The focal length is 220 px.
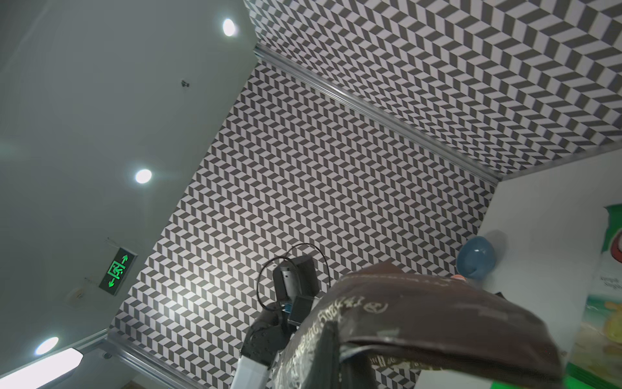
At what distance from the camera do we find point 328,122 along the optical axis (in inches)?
29.28

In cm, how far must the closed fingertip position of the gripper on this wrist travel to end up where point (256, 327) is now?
26.0

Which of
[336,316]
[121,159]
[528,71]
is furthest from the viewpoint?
[121,159]

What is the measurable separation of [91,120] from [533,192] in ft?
7.515

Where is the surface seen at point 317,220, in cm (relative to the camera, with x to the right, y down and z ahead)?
(-2.7, 5.3, 71.2)

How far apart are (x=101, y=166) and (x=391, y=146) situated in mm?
2053

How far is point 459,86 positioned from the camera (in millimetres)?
495

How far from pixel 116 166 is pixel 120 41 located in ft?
2.654

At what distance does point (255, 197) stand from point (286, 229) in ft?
0.473

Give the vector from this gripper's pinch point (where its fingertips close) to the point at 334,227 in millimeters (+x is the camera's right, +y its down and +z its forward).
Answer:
(25, 25, 615)

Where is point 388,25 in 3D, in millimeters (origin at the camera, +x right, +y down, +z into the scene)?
(129, -346, 453)

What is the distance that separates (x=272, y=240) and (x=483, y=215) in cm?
69.2

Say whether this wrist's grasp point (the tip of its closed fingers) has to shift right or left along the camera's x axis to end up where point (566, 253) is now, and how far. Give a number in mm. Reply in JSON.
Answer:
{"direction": "right", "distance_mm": 438}

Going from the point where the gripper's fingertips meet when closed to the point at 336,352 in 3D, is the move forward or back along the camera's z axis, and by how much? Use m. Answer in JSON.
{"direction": "back", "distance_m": 0.025}

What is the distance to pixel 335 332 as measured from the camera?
81 millimetres

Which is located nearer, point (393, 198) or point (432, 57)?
point (432, 57)

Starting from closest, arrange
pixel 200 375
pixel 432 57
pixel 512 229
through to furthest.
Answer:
pixel 432 57 < pixel 512 229 < pixel 200 375

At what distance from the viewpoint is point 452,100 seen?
0.545 metres

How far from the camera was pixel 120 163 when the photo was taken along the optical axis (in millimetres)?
1684

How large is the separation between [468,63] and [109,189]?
2349 millimetres

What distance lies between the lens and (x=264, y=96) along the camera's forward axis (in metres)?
0.754

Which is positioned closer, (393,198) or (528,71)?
(528,71)

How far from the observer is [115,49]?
4.510 feet

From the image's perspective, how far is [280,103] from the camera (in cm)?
75.1

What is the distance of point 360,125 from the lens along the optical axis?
29.22 inches

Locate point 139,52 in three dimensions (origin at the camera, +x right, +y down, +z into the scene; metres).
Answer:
(-1.282, -0.959, 1.483)

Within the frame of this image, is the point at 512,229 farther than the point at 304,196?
No
